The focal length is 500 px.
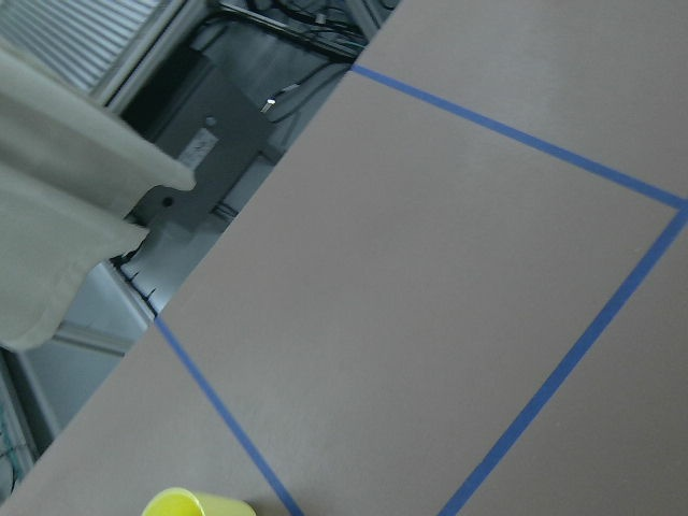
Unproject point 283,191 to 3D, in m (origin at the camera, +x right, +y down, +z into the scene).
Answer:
(-0.073, -0.082, 0.597)

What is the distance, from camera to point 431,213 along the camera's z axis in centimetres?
48.8

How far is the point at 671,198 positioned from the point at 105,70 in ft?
3.25

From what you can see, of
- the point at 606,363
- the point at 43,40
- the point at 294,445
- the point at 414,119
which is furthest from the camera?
the point at 43,40

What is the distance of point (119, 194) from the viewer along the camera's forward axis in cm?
111.5

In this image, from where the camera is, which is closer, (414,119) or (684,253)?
(684,253)

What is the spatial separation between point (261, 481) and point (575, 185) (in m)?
0.39

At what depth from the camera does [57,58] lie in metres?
1.11

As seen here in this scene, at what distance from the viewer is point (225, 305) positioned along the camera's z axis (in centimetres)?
57.1

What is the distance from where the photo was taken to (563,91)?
18.37 inches

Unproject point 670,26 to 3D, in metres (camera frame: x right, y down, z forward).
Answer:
(0.290, -0.208, 0.440)

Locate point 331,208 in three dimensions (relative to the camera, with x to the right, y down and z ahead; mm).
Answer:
(-14, -58, 554)

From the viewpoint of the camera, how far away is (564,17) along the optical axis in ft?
1.63

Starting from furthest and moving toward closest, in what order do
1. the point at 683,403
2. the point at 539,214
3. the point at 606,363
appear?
the point at 539,214
the point at 606,363
the point at 683,403

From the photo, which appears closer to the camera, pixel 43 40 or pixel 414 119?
pixel 414 119

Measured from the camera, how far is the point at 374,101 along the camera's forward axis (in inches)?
22.84

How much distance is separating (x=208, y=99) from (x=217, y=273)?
89.6 cm

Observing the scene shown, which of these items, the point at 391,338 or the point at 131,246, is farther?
the point at 131,246

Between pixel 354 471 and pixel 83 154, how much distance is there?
0.87 m

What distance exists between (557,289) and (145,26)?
37.08 inches

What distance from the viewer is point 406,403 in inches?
16.93

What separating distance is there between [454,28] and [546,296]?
33.1 cm

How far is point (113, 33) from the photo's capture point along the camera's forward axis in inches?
40.24
